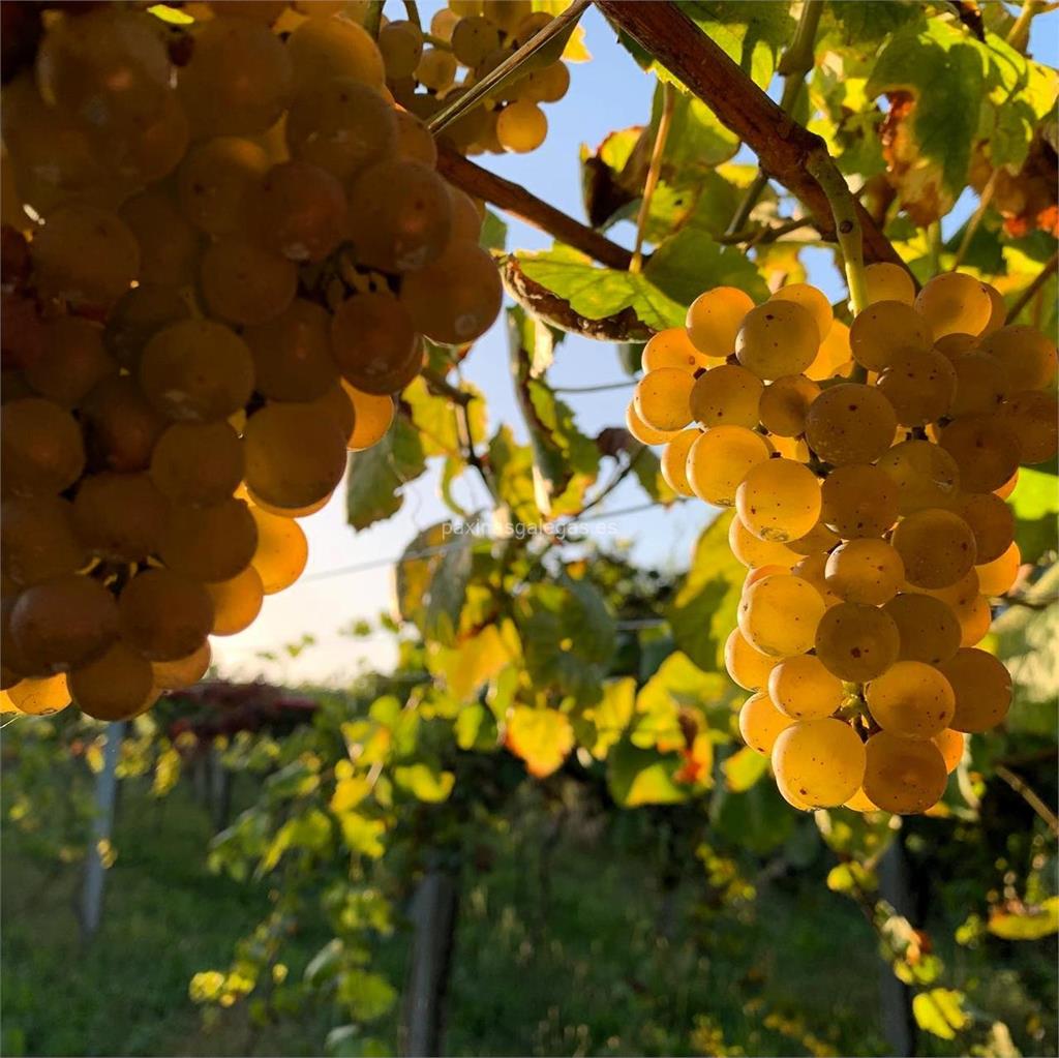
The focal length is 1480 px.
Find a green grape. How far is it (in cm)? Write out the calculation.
Position in the image: (235, 78)
Edge pixels: (212, 134), (258, 23)
Apparent size = sqrt((258 - 212)^2 + (134 - 23)^2) = 120 px
Physical size: about 1.6 cm
Distance = focal length * physical size / apparent size = 1480 * 1.6 / 120 = 19.7 cm
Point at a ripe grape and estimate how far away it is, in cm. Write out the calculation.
Position in the image: (781, 614)
Edge pixels: (739, 627), (823, 602)
Apparent size = sqrt((823 - 739)^2 + (627 - 602)^2) = 88 px
Physical size: about 1.4 cm
Distance = focal length * physical size / apparent size = 1480 * 1.4 / 88 = 23.5 cm
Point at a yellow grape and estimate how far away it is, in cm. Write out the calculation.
Position in the image: (850, 424)
Edge pixels: (805, 432), (896, 416)
Apparent size = sqrt((896 - 805)^2 + (432 - 416)^2) = 92 px
Physical size: about 1.4 cm
Distance = focal length * physical size / apparent size = 1480 * 1.4 / 92 = 22.5 cm
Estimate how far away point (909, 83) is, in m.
0.35
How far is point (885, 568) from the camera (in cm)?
23.2
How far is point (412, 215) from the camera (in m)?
0.19
